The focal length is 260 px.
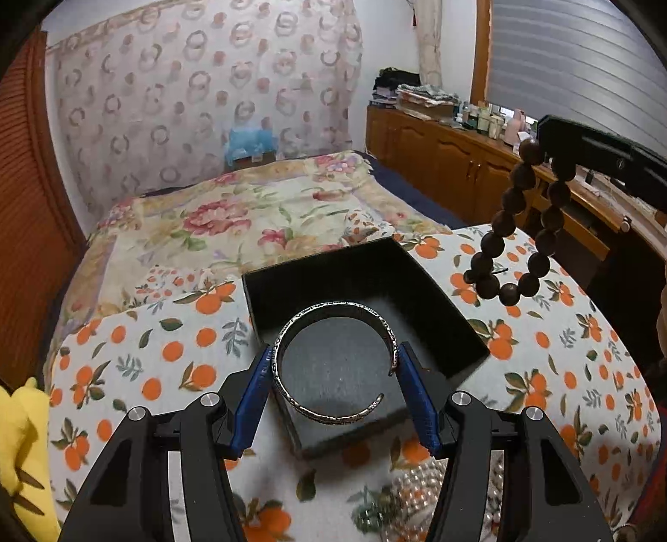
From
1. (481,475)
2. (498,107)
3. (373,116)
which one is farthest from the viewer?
(373,116)

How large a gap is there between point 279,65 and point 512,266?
76.85 inches

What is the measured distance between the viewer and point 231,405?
2.85 inches

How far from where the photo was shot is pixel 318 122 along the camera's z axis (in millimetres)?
1797

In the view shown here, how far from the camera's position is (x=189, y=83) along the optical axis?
123.0 centimetres

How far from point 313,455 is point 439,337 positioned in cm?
12.2

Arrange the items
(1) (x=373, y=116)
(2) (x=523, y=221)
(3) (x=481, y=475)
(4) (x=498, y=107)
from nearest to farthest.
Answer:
(3) (x=481, y=475) → (2) (x=523, y=221) → (4) (x=498, y=107) → (1) (x=373, y=116)

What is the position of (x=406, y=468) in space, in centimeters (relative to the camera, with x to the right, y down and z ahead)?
(4.9, 13.1, 13.3)

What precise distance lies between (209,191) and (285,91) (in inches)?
42.88

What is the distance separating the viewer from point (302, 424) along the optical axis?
0.154 m

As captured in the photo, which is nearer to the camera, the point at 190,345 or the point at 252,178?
the point at 190,345

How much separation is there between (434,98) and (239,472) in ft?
5.932

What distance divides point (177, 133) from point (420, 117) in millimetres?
1660

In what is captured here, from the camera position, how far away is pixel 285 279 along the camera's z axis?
0.198 meters

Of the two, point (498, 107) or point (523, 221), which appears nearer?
point (523, 221)

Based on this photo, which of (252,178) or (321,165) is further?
(321,165)

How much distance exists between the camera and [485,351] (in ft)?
0.457

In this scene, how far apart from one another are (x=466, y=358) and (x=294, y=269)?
0.460 ft

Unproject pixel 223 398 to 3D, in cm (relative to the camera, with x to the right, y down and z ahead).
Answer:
(-3.7, 4.2, 7.5)

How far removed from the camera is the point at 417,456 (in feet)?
0.457

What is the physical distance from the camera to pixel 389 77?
5.223 ft

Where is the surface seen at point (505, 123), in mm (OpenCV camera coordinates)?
(1078, -951, 1201)

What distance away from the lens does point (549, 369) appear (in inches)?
7.02
